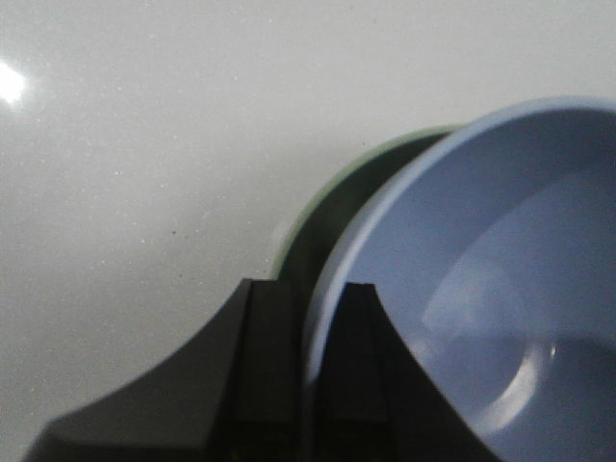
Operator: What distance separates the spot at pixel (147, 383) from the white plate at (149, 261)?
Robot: I don't see a white plate.
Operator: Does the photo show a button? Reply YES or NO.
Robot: NO
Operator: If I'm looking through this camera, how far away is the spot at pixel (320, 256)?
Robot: 15.3cm
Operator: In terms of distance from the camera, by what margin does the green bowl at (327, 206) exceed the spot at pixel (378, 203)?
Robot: 4.5cm
